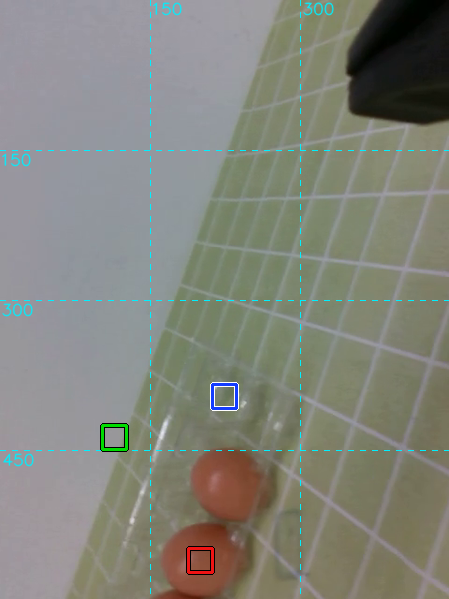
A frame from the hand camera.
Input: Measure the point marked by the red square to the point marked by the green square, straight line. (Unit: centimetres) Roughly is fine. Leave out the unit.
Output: 26
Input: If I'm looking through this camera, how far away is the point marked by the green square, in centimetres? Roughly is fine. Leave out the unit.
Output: 59
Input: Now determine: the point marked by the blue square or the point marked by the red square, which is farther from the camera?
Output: point marked by the blue square
